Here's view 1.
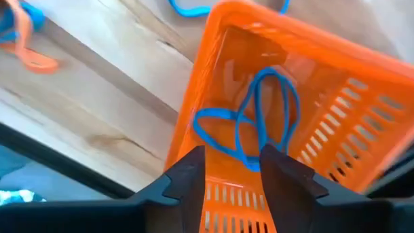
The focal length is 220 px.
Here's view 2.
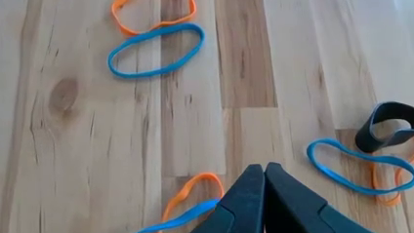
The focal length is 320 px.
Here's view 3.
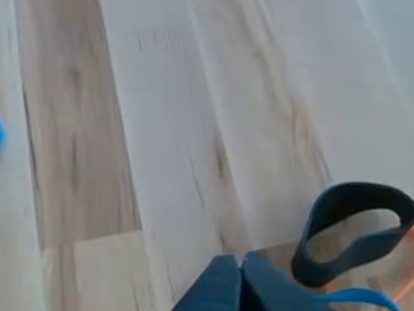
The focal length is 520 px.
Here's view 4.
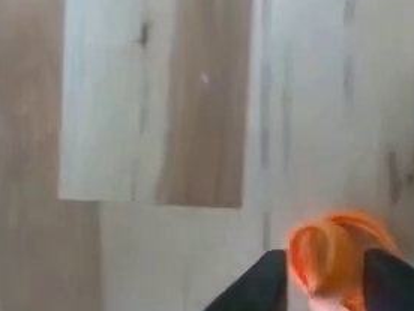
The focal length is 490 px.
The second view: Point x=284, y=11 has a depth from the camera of 274 mm.
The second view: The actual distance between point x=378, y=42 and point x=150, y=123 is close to 212 mm.
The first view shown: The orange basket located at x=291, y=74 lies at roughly 146 mm from the camera.
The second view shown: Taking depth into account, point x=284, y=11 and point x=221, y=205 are 240 mm apart.
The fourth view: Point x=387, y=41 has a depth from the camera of 114 mm.
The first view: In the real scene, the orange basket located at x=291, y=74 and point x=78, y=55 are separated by 140 mm, point to point.
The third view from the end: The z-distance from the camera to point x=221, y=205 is 72 mm.
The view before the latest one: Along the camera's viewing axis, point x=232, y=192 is 232 mm out.
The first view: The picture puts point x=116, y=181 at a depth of 202 mm.
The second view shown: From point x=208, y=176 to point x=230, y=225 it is 152 mm.
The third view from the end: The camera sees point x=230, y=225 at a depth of 62 mm.
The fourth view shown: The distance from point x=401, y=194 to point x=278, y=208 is 30 mm.
